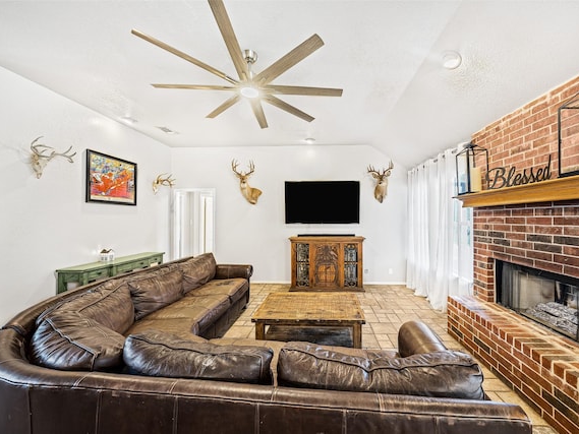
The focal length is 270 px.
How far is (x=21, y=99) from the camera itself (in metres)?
2.88

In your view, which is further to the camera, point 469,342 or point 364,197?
point 364,197

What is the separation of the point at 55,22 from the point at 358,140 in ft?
13.5

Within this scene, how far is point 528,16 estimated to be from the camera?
1.62 m

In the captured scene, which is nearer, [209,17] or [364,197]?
[209,17]

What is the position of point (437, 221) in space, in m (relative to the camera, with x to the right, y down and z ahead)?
(2.17, 0.06, 3.94)

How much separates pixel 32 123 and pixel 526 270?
5.12 metres

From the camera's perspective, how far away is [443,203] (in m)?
3.72

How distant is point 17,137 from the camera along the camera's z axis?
113 inches

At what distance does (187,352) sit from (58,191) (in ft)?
10.5

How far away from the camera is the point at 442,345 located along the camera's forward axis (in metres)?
1.59

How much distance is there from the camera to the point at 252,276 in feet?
17.9

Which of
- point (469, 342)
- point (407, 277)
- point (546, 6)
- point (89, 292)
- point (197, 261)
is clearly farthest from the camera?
point (407, 277)

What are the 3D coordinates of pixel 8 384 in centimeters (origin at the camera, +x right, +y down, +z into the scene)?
(-106, 64, 108)

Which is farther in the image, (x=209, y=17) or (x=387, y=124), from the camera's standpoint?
(x=387, y=124)

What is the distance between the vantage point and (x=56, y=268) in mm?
3226

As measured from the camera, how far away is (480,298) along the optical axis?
9.47ft

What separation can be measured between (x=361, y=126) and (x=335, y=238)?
190 cm

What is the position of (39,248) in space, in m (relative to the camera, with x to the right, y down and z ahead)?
(-2.68, 0.34, 3.05)

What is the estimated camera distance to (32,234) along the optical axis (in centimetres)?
299

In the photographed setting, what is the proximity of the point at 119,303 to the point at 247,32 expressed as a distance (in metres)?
2.31

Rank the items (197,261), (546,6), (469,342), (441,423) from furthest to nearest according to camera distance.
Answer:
(197,261) > (469,342) > (546,6) > (441,423)

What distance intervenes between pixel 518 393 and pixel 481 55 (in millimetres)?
2520
